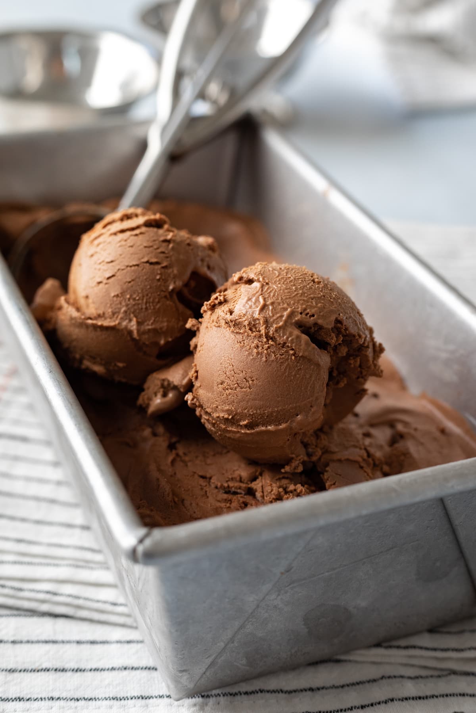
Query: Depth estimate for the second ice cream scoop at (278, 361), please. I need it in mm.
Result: Close to 315 mm.
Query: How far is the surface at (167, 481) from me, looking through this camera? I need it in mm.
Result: Looks like 334 mm.
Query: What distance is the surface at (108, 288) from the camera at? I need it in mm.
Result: Estimated at 355 mm.
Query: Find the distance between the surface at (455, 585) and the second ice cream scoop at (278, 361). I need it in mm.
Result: My estimate is 84 mm.
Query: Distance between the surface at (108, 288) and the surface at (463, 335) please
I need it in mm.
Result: 117 mm or so.
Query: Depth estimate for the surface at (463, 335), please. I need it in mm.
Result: Somewhere near 367 mm.
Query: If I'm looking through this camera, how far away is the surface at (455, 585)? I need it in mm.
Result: The depth is 323 mm.
